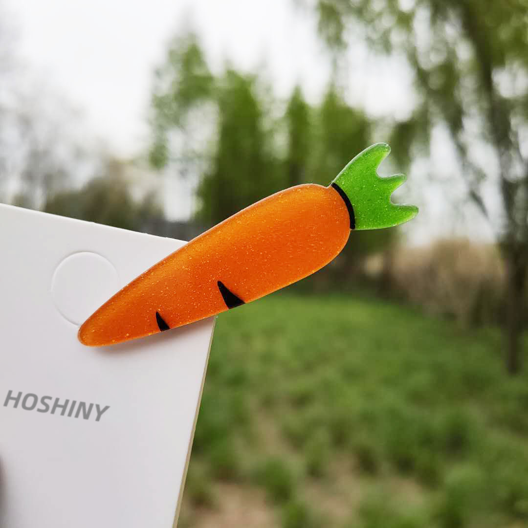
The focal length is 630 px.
**Question:** What's the depth to the carrot hair clip? Use millimetres.
**Answer:** 110

**Question:** The spot at pixel (171,300) is how far from the camera? Use millimetres.
**Answer:** 111

**Question:** Depth reading at the green carrot top? Use millimetres.
**Answer:** 110

**Question:** Calculate the distance from the green carrot top at (373,190) to the carrot hair clip at (253,254). Use millimetres.
**Answer:** 24

**Question:** How far off is the spot at pixel (121,310) from whoever took this picture? Use millimetres.
**Answer:** 111

